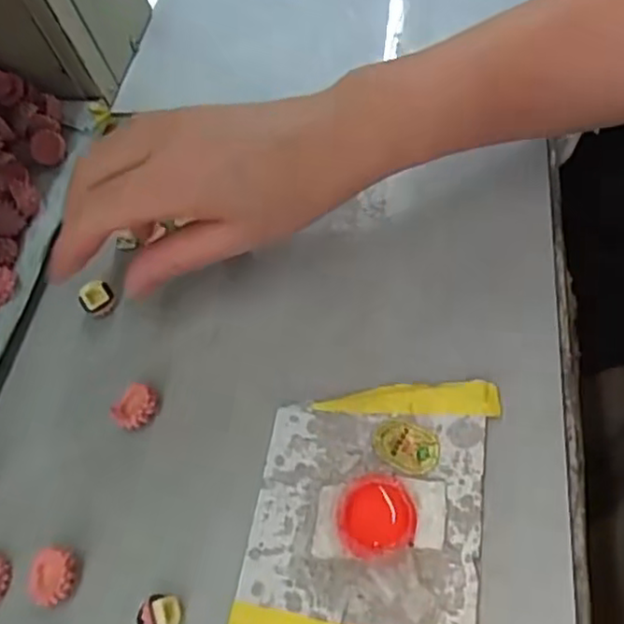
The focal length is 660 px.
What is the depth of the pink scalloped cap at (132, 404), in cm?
29.9
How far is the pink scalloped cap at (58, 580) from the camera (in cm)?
26.3
